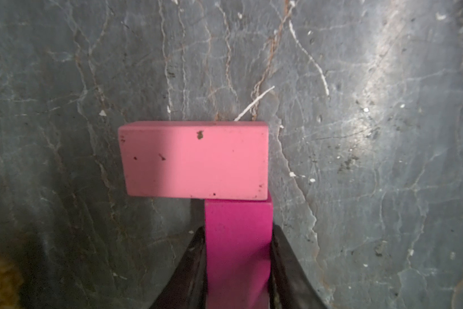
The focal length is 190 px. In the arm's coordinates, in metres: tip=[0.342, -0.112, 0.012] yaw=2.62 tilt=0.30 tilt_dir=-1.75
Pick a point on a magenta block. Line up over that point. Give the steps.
Magenta block: at (238, 264)
Where the gripper would land: (239, 240)
Error right in the image: about 0.002 m
Error up in the image: about 0.007 m, after correcting for the viewing angle (in raw pixels, the point is below the landing spot)
Image right, in the arm's axes = (cos(yaw), sin(yaw)) = (cos(2.62), sin(2.62)) = (-0.867, 0.498)
Image up, in the arm's axes = (-sin(yaw), cos(yaw)) = (-0.498, -0.867)
Move = error right * image right + error up * image up = 0.002 * (-0.867, 0.498) + 0.007 * (-0.498, -0.867) = (-0.005, -0.005) m
Target = tip + move = (0.342, -0.112) + (-0.005, -0.005) = (0.337, -0.117) m
Distance to move = sqrt((-0.005)^2 + (-0.005)^2) = 0.007 m
Lined up before moving (within 0.02 m)? 0.007 < 0.02, so yes
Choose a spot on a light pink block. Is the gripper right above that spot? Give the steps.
Light pink block: at (194, 160)
Where the gripper would land: (239, 240)
Error right in the image: about -0.016 m
Error up in the image: about 0.045 m
Image right, in the arm's axes = (cos(yaw), sin(yaw)) = (cos(2.62), sin(2.62)) = (-0.867, 0.498)
Image up, in the arm's axes = (-sin(yaw), cos(yaw)) = (-0.498, -0.867)
Move = error right * image right + error up * image up = -0.016 * (-0.867, 0.498) + 0.045 * (-0.498, -0.867) = (-0.009, -0.047) m
Target = tip + move = (0.342, -0.112) + (-0.009, -0.047) = (0.333, -0.159) m
Distance to move = sqrt((-0.009)^2 + (-0.047)^2) = 0.048 m
Lined up (within 0.02 m)? 0.048 >= 0.02, so no
